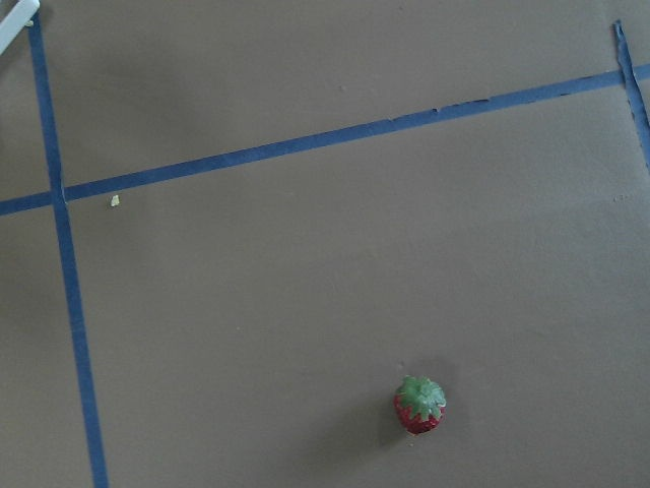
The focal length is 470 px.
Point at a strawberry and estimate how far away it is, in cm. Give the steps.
Location: (418, 401)
Edges: (396, 393), (441, 418)
Size in pixels = √((441 - 396)² + (418 - 393)²) = 51 px
True size ≈ 2.9 cm
Distance = focal length × true size / size in pixels = 470 × 2.9 / 51 = 26.7 cm
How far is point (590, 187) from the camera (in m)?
0.315
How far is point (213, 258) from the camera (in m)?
0.317
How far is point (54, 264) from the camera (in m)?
0.319
